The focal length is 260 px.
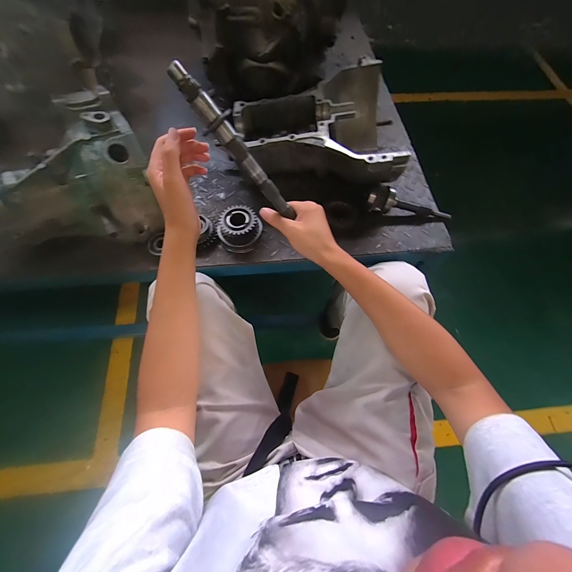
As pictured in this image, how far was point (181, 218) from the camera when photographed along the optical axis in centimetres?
32.0

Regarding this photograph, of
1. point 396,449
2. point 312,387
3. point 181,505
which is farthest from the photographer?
point 312,387

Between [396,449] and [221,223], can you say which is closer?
[396,449]

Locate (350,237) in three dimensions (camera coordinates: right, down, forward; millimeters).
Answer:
(124, -93, 498)

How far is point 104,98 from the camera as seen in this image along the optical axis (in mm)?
438

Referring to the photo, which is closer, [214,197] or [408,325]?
[408,325]

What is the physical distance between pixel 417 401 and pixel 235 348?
0.960ft

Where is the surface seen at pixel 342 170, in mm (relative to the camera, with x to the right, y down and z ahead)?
(110, -224, 506)

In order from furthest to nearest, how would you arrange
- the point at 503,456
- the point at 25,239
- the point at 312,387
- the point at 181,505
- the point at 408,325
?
the point at 312,387 > the point at 25,239 > the point at 408,325 > the point at 503,456 > the point at 181,505

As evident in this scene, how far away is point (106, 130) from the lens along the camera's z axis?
0.42 metres

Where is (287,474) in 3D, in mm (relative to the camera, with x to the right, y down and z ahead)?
(3, 244, 338)

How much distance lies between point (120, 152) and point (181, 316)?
0.969 ft

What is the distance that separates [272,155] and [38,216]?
0.41m

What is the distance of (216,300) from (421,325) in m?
0.30

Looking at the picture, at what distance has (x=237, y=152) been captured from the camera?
326 mm

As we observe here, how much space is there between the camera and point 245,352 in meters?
0.45

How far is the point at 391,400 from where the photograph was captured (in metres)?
0.39

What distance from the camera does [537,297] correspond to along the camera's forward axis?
1.38 meters

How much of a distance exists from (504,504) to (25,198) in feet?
2.36

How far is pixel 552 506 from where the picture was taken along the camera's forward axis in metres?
0.21

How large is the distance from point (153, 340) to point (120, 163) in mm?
299

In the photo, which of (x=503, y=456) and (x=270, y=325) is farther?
(x=270, y=325)

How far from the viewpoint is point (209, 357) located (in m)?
0.38
